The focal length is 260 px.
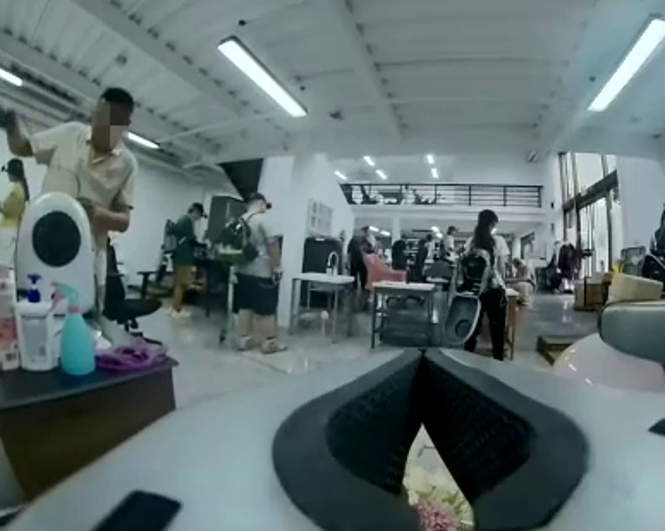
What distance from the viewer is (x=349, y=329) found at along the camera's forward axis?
3.35 m

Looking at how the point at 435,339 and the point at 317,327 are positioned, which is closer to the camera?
the point at 435,339

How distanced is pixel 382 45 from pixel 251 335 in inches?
117.76

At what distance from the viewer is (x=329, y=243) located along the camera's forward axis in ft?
11.79

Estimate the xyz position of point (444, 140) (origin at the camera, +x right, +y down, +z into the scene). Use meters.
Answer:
(1.387, -1.640, 2.891)

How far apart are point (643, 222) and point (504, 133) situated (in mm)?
2588

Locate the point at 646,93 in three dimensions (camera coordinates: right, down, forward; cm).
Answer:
(294.3, -163.4, 92.9)

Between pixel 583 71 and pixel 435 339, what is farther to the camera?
pixel 435 339

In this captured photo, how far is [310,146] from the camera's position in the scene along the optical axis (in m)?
3.67

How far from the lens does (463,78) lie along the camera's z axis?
180.7 cm

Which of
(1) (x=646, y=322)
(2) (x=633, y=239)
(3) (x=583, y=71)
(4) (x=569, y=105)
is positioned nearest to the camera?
(1) (x=646, y=322)

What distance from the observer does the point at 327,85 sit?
240.0 centimetres

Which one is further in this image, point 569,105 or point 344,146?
point 344,146

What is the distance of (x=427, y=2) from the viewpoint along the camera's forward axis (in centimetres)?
113.5

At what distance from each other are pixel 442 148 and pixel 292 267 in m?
2.54

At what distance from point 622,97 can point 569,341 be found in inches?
109.16

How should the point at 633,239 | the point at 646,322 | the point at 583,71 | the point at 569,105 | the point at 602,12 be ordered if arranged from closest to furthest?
the point at 646,322 < the point at 602,12 < the point at 583,71 < the point at 569,105 < the point at 633,239

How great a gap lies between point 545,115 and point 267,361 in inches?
153.60

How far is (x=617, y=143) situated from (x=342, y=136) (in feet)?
12.73

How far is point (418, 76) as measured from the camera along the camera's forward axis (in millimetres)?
1962

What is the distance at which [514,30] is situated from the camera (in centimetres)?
108.0

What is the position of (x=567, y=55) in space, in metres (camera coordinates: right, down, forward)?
(1.759, -1.677, 1.062)

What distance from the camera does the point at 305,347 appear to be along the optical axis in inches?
112.79
